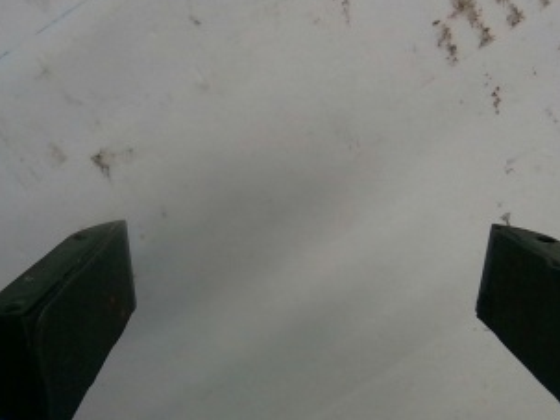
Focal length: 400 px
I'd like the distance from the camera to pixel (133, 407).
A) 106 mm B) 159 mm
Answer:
B
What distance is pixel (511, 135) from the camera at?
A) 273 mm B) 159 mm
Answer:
B
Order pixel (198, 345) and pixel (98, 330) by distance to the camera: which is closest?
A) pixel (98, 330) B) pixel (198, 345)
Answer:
A
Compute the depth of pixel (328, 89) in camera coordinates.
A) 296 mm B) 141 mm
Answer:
B
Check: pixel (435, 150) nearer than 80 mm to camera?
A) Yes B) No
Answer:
B
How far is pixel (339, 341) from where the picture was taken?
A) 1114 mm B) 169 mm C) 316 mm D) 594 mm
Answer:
B
